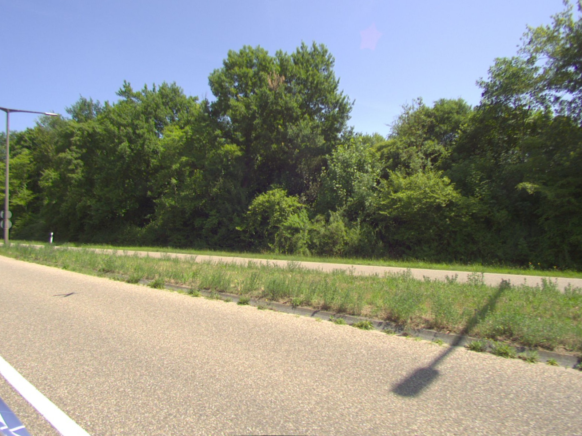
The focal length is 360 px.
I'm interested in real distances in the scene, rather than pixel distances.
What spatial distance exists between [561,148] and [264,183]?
792 inches

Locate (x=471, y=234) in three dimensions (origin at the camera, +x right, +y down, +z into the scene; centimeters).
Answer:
(884, 77, 1816)

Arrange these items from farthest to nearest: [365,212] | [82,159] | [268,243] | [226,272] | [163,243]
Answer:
[82,159] > [163,243] > [268,243] > [365,212] > [226,272]

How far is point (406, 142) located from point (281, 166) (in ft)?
35.9

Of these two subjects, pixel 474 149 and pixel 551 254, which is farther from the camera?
pixel 474 149

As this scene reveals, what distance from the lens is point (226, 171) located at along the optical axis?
28769mm

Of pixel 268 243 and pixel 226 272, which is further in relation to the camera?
pixel 268 243

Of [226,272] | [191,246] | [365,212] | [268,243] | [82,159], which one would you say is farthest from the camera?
[82,159]

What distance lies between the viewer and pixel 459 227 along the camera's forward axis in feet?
59.2

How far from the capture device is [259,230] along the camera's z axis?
944 inches

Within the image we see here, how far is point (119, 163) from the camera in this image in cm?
3386

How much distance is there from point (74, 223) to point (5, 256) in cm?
2306

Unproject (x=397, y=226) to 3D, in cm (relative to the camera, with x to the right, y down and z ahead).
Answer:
(637, 51, 2211)

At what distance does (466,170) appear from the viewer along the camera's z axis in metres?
19.6

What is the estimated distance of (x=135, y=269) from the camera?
1081 cm

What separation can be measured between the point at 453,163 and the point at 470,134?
6.17ft

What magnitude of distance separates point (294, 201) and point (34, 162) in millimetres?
46062

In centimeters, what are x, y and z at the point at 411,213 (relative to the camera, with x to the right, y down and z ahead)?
(613, -20, 1879)

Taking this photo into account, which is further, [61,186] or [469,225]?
[61,186]

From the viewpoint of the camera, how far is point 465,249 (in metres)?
18.1

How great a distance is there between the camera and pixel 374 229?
22034 mm

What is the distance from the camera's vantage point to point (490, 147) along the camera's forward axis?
75.0 ft

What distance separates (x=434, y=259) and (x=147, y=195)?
2438 cm
